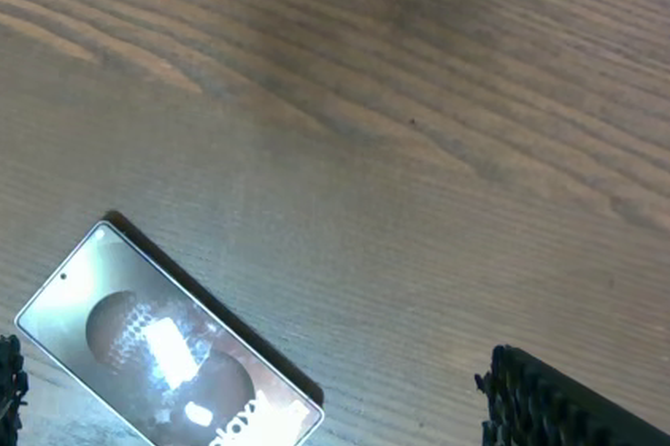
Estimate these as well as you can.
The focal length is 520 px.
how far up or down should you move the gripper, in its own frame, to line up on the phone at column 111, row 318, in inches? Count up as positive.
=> -4.4
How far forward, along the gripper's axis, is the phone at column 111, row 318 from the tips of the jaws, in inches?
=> 5.8
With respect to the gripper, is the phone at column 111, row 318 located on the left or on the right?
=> left
